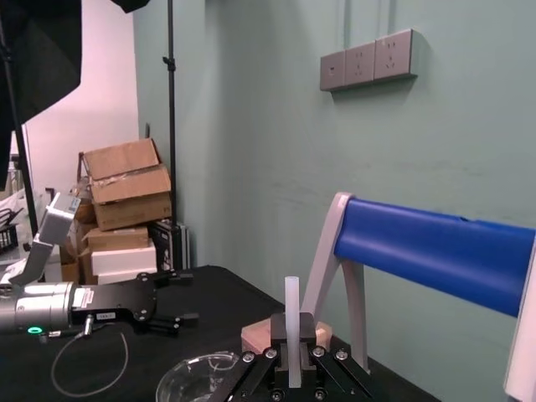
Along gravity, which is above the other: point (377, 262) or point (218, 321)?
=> point (377, 262)
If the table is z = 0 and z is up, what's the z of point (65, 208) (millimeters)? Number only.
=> 256
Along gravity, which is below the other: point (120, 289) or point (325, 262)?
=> point (120, 289)
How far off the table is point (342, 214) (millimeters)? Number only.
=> 250
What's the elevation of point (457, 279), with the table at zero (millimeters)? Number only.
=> 217
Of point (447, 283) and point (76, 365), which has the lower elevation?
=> point (76, 365)
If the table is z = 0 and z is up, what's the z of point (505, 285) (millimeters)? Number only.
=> 223
